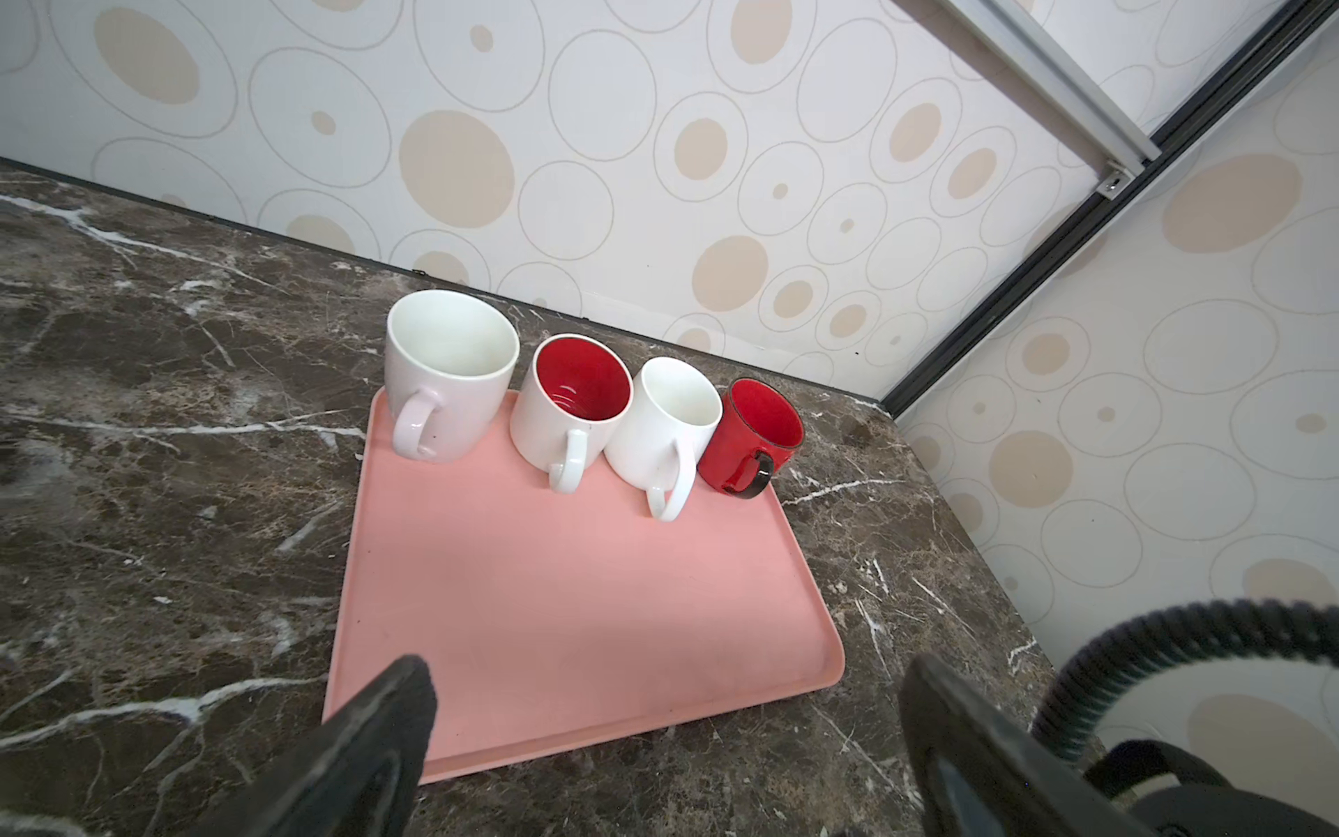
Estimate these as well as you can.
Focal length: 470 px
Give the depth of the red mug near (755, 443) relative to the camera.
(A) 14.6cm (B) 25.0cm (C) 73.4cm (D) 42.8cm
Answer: D
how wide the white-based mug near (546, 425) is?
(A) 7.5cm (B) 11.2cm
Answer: A
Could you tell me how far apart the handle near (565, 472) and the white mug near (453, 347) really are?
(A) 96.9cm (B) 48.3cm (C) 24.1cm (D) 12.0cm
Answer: D
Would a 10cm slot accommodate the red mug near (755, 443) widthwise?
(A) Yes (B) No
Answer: A
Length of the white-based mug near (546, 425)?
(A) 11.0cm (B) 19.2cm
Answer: A
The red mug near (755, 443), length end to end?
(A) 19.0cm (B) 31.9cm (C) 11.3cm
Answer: C
